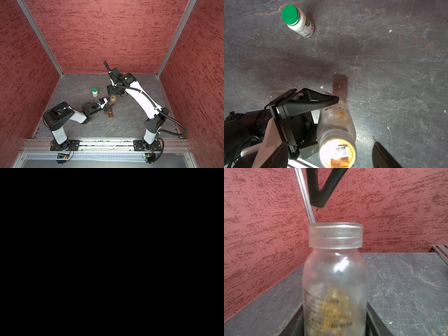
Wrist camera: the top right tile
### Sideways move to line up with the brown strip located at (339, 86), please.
Right: 36 mm.

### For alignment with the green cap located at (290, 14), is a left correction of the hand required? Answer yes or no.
Yes.

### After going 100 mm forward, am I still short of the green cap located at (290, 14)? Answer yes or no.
Yes.

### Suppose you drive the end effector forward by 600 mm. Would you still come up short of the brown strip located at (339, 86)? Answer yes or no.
No.

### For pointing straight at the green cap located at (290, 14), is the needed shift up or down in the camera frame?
Up.

